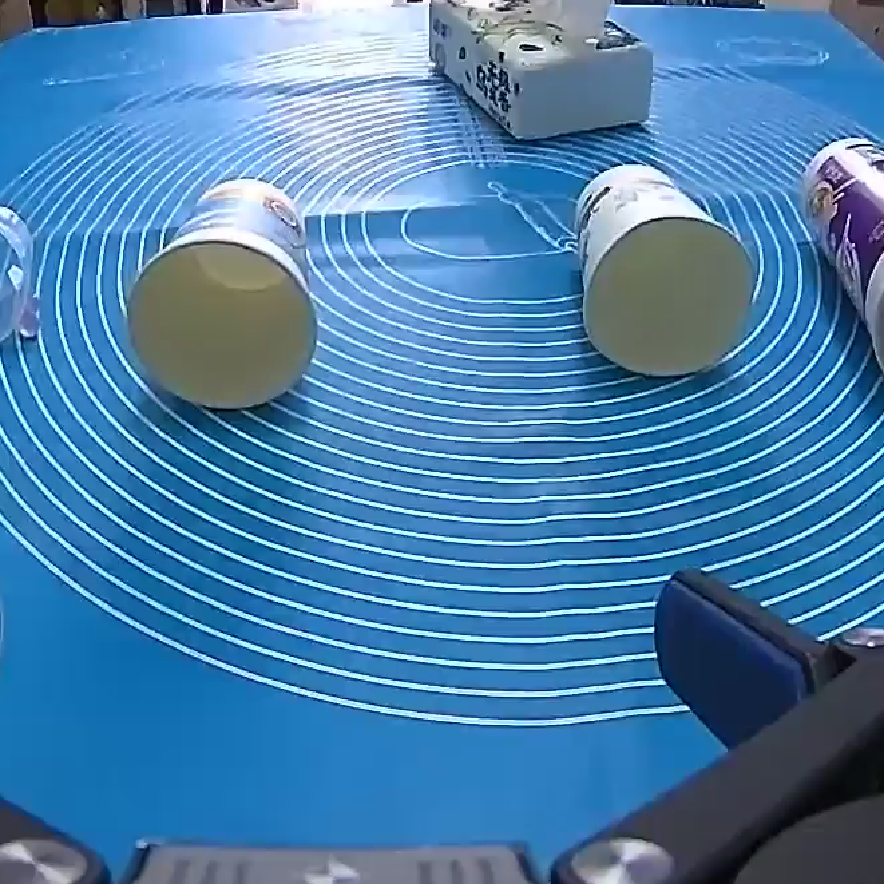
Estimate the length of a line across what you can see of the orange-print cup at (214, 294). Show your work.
Actual size: about 6.5 cm
Opposite edges: (126, 297), (310, 292)
Size in the image = sqrt((310 - 126)^2 + (297 - 292)^2) = 184 px
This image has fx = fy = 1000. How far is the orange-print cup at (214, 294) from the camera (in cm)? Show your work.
Depth = focal length * actual size / size in the image = 1000 * 6.5 / 184 = 35.3 cm
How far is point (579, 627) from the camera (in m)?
0.283
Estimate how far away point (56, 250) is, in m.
0.468
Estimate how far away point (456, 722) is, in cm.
26.0
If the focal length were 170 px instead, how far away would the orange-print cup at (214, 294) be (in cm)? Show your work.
Depth = focal length * actual size / size in the image = 170 * 6.5 / 184 = 6.0 cm
